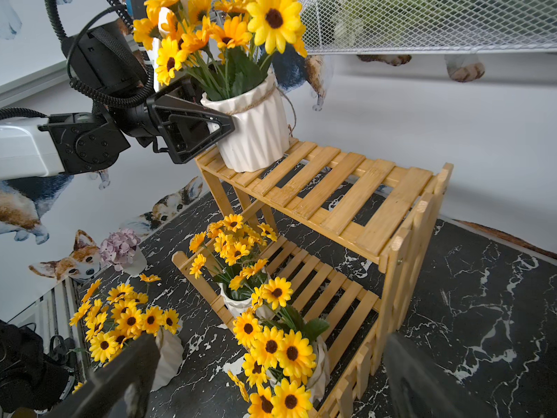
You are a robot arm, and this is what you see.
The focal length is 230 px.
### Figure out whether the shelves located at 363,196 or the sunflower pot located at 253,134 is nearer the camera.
The shelves is in front.

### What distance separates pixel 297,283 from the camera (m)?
0.457 metres or so.

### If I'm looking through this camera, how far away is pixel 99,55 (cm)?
25.8 centimetres.

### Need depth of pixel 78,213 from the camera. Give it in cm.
It's roughly 61.6 centimetres from the lens.

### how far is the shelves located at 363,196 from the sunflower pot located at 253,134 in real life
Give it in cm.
It comes to 12.9 centimetres.

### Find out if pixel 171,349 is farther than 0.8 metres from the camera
No.

